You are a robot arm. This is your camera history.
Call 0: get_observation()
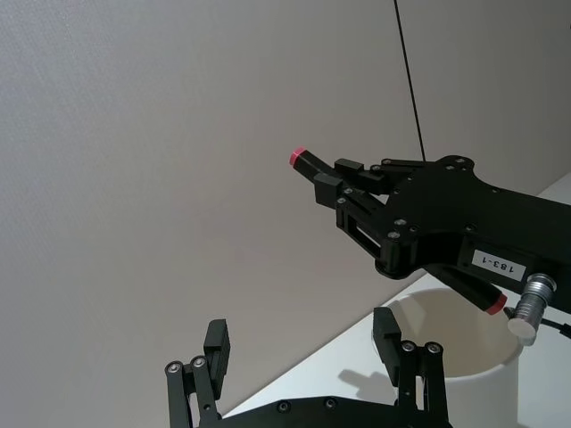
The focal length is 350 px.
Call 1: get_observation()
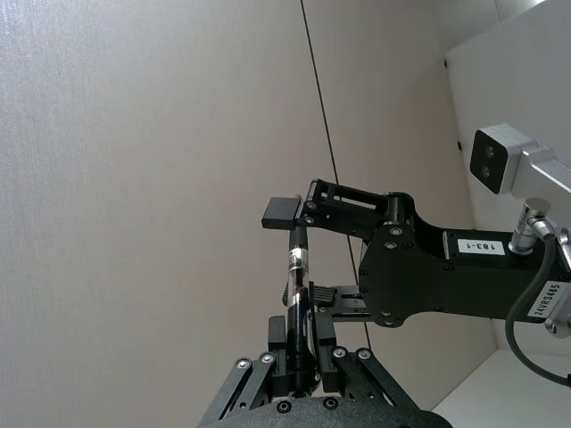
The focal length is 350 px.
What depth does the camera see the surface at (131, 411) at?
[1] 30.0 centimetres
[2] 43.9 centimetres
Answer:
1
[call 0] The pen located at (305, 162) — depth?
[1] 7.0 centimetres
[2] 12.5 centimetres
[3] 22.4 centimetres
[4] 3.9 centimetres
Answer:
3
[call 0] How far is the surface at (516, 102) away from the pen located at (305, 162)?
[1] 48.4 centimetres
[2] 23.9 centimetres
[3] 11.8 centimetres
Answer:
1
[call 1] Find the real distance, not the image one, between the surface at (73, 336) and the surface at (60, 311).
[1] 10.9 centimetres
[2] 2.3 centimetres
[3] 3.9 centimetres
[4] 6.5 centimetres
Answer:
2
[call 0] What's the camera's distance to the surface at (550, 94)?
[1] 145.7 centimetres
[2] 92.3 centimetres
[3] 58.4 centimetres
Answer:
3
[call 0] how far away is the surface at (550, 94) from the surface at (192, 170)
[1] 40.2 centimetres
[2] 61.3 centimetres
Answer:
2
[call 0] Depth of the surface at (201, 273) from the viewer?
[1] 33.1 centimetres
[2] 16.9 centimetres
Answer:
1
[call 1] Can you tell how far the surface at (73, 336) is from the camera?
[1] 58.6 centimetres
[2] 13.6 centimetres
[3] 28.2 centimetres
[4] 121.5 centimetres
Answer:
3
